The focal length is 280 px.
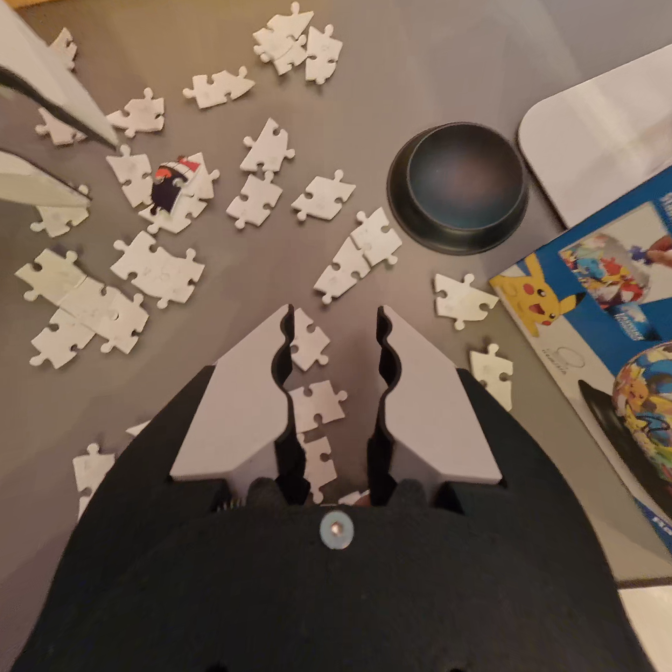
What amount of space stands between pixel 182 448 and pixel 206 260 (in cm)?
14.6

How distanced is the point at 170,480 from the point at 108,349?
0.15 m

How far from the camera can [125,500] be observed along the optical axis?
57mm

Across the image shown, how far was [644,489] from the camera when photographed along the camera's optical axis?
0.15 metres

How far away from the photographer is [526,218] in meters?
0.18

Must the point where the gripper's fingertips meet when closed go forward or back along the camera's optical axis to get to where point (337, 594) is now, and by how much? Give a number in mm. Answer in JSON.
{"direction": "back", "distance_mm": 110}

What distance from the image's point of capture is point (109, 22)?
20.5cm

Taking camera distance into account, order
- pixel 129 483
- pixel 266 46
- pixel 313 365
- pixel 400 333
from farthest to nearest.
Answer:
1. pixel 266 46
2. pixel 313 365
3. pixel 400 333
4. pixel 129 483

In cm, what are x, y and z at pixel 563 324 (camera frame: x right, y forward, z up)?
(11.3, 14.0, 0.6)

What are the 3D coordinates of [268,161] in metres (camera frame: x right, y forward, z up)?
(-0.045, 0.188, 0.116)

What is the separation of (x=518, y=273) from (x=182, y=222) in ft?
0.67

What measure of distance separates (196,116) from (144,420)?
20.5cm

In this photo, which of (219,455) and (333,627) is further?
(219,455)

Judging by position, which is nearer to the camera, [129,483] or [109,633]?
[109,633]

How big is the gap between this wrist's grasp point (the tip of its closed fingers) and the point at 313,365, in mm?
41

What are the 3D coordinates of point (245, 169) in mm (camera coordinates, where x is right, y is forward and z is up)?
(-60, 186, 110)

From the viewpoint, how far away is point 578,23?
0.655 feet

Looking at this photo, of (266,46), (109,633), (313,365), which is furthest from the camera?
(266,46)

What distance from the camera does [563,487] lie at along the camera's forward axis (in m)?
0.06

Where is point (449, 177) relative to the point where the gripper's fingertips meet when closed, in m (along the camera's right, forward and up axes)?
(0.070, 0.021, 0.083)

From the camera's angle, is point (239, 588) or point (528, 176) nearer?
point (239, 588)

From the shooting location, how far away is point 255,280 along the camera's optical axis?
0.18m

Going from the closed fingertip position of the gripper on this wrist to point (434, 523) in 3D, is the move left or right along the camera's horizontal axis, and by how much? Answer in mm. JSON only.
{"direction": "right", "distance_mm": 17}

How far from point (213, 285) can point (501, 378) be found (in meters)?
0.19

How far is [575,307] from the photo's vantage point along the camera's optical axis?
129 millimetres

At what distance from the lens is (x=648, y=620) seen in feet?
0.49

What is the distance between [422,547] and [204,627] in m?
0.03
